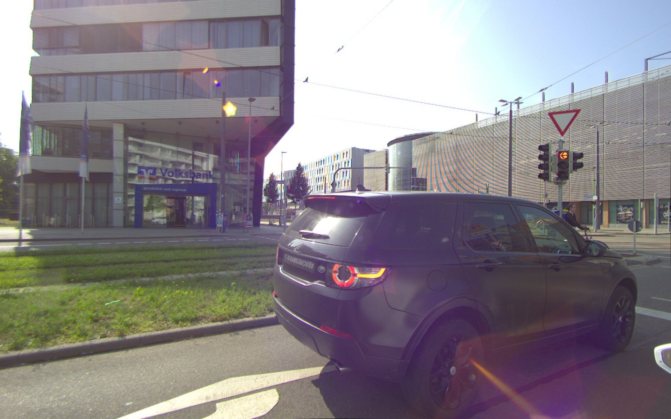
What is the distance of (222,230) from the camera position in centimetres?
2249

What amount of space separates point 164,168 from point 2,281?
90.2 ft

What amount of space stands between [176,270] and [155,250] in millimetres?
4253

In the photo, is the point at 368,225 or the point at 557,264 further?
the point at 557,264

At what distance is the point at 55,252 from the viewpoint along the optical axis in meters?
10.6

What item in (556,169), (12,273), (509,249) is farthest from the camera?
(556,169)

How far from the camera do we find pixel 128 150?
3303 cm

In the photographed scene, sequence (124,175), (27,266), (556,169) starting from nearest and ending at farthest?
(27,266) → (556,169) → (124,175)

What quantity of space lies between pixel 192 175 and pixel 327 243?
108 ft

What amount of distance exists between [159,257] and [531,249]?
9.33 m

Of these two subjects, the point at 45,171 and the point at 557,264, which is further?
the point at 45,171

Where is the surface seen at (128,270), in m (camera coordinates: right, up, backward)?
(-4.44, -1.20, -7.29)

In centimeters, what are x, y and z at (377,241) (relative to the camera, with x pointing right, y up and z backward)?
(27, -19, -236)

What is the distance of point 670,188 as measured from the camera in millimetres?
50215

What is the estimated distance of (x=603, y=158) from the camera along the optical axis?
57737 mm

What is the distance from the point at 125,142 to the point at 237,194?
40.5 feet

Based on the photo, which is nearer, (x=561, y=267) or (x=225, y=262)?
(x=561, y=267)

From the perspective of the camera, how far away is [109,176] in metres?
30.0

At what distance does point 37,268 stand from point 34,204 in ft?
102

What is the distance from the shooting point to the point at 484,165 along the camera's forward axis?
78.8 meters

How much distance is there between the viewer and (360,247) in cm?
232

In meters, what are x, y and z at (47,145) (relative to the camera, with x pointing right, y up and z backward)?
(-23.98, 5.31, -28.34)

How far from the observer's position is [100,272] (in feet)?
22.7
